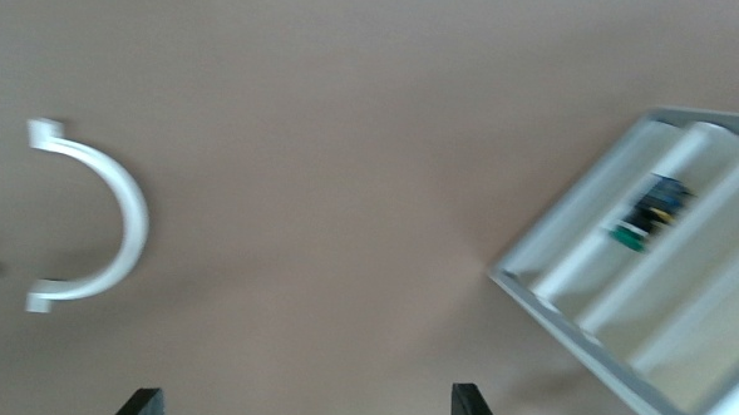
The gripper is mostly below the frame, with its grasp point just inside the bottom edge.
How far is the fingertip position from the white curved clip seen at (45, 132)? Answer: Approx. 40.5 cm
